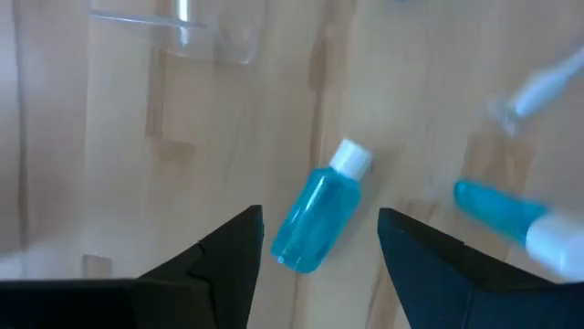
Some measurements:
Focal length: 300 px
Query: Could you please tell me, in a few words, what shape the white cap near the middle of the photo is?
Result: Cylindrical
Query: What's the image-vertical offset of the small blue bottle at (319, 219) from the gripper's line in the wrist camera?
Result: Offset is 0.033 m down.
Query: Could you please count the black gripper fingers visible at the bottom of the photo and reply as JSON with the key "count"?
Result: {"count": 2}
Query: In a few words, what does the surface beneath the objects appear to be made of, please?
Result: Light-coloured wood
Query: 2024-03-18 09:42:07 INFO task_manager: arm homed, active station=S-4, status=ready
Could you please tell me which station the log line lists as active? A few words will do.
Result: S-4
